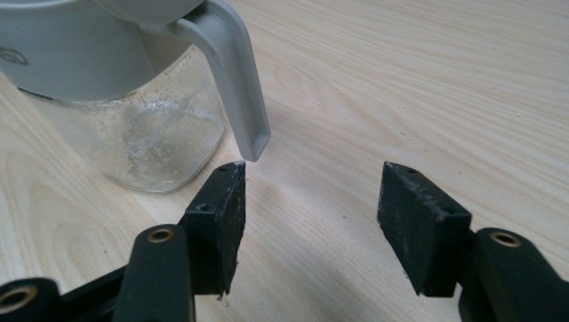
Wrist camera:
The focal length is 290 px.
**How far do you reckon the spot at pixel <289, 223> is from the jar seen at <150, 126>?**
8.2 cm

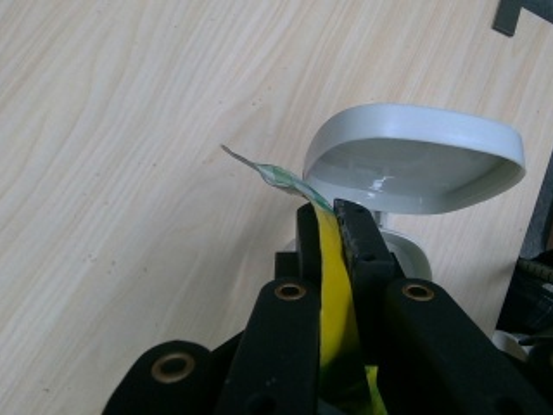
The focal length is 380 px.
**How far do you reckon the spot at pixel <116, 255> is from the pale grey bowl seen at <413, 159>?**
21.0 cm

